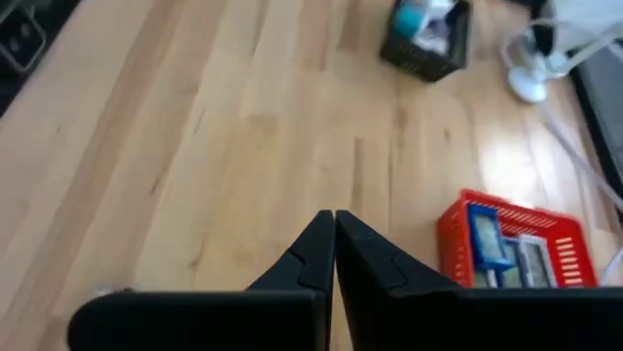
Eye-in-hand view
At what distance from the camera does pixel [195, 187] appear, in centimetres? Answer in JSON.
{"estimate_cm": 29.2}
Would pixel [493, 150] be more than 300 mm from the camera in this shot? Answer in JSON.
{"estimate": true}
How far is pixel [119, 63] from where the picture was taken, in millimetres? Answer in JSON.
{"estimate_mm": 316}
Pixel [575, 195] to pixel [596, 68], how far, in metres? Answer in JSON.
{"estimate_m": 0.294}
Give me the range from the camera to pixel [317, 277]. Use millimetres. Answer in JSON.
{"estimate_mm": 62}
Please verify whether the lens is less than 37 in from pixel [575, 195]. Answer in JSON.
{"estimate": true}
